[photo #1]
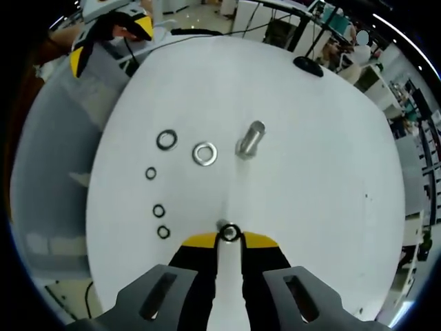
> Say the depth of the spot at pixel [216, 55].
0.282 meters
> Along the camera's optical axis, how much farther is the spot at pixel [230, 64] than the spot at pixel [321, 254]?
0.091 meters
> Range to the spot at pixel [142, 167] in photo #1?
0.191 meters
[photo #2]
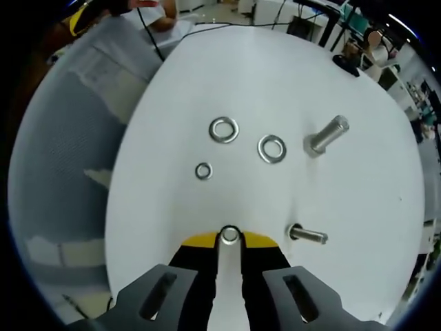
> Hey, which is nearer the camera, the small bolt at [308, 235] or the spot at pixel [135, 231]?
The small bolt at [308, 235]
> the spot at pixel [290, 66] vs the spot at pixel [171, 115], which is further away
The spot at pixel [290, 66]
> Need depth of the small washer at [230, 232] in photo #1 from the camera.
0.127 meters
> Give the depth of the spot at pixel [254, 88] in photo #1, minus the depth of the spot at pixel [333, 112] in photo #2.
0.071 meters
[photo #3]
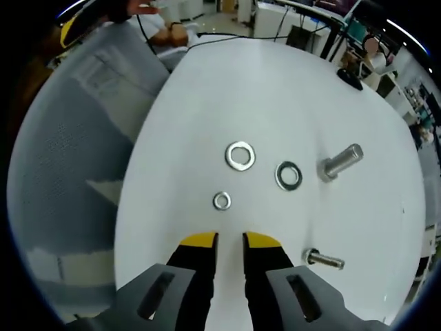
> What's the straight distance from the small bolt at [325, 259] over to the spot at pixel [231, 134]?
0.175 meters
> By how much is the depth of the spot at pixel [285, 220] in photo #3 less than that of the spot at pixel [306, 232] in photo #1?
0.048 meters
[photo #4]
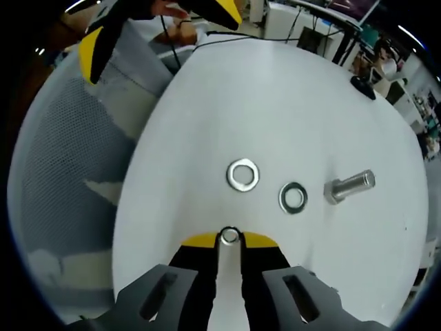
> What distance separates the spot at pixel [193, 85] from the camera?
0.203 meters
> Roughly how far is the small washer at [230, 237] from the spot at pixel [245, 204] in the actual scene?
0.037 meters
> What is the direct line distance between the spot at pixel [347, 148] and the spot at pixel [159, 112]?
0.290 meters
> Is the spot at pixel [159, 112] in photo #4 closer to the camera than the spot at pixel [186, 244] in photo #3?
Nope
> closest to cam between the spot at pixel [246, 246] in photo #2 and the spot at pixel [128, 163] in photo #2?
The spot at pixel [246, 246] in photo #2
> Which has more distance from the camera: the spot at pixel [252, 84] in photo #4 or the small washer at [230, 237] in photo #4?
The spot at pixel [252, 84] in photo #4
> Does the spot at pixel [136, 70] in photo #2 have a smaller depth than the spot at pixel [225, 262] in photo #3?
Nope
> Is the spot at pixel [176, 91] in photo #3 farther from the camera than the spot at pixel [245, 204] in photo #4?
Yep
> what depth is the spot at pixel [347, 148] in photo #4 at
0.166 meters
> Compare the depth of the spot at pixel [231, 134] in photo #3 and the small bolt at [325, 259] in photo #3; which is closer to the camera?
The small bolt at [325, 259] in photo #3
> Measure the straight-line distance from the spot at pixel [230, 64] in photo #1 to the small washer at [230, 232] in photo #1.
0.333 meters
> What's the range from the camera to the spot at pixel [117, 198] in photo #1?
0.172 meters
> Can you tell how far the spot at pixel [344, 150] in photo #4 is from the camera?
0.165 meters
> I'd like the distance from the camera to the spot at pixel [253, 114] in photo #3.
0.189 meters
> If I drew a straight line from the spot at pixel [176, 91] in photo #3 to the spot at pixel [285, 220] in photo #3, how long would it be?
0.243 meters
